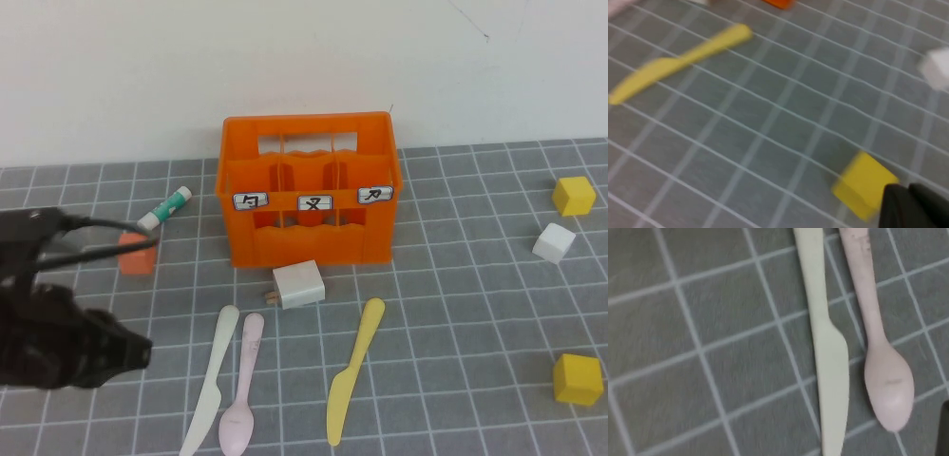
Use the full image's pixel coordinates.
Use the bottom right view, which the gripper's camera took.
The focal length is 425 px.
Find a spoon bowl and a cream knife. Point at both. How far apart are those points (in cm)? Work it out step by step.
Spoon bowl: at (887, 389), depth ≈ 26.5 cm
Cream knife: at (819, 340), depth ≈ 26.2 cm
Gap in the image plane ≈ 5.3 cm
Depth gap = 26.5 - 26.2 = 0.3 cm
Total distance = √(gap in the image plane² + depth gap²) = √(5.3² + 0.3²) = 5.3 cm
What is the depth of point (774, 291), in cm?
26.2
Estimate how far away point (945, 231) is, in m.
0.316
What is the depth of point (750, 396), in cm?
24.6
